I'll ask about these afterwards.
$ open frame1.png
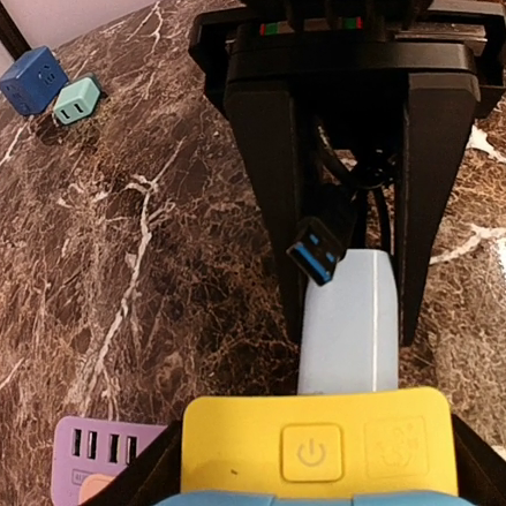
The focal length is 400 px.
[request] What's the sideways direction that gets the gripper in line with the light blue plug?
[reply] Left
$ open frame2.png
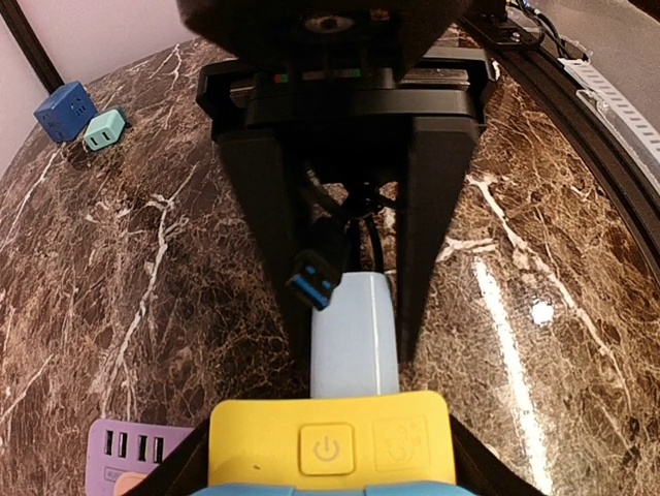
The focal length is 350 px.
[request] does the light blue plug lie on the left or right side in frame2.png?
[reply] Left
